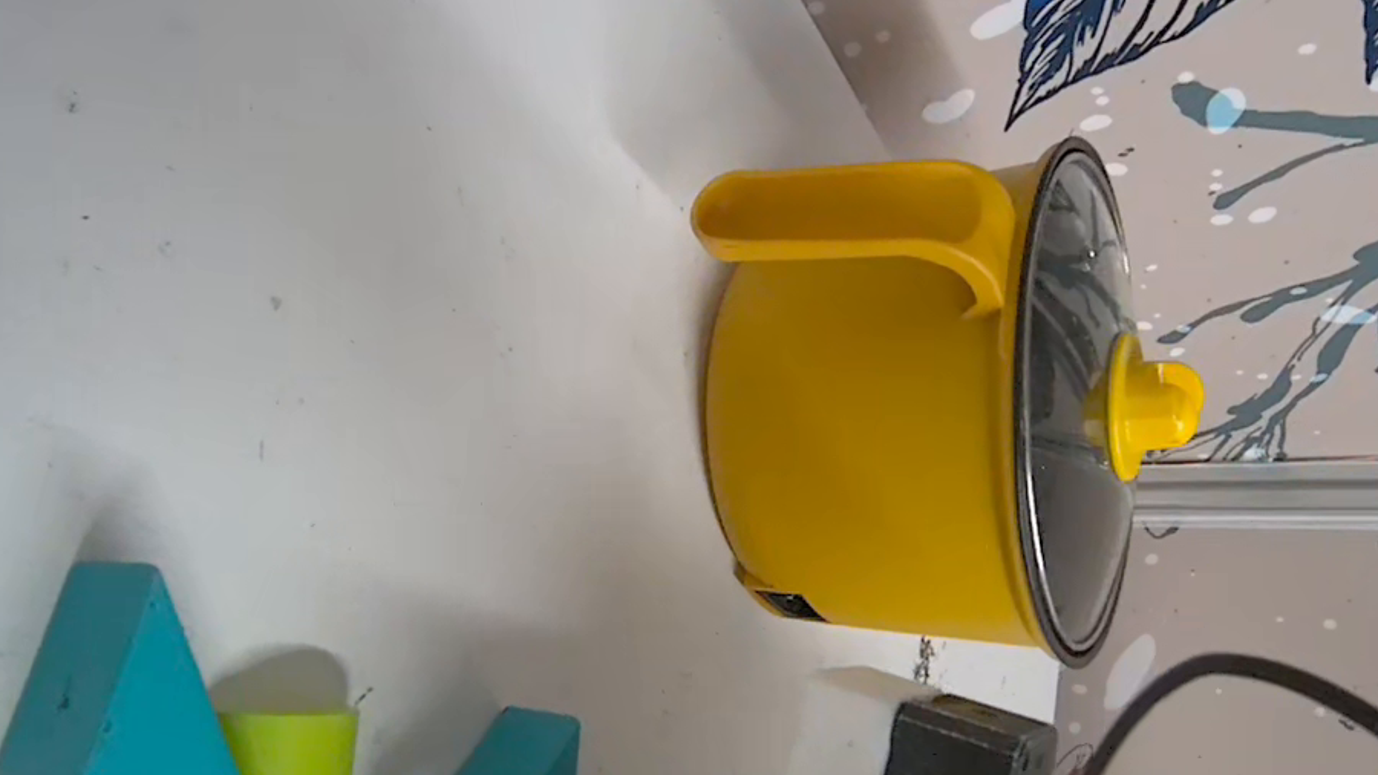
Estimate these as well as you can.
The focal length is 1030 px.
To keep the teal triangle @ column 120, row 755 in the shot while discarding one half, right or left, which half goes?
right
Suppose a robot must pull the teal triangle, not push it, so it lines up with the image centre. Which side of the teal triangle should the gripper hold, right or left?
right
